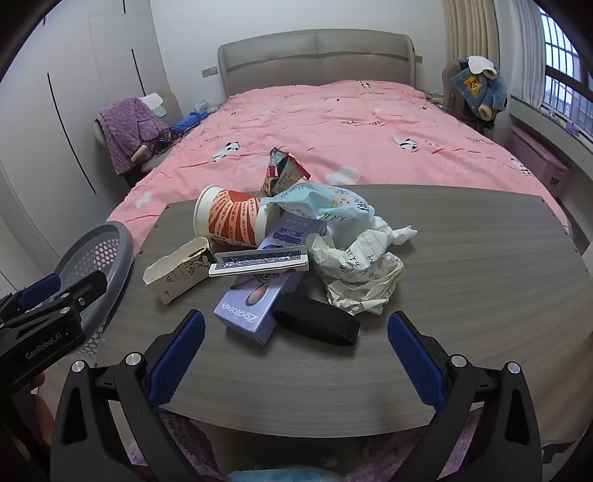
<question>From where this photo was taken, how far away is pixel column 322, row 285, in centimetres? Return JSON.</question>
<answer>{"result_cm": 21.9}</answer>
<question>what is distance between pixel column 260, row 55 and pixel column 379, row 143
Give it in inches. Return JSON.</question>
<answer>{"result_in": 72.0}</answer>
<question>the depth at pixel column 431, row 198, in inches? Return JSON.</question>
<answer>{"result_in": 11.3}</answer>
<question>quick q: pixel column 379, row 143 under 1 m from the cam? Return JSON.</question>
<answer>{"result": true}</answer>
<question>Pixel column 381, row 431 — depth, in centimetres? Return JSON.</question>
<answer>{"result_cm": 12.1}</answer>
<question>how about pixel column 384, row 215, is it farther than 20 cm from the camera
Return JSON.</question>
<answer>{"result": true}</answer>
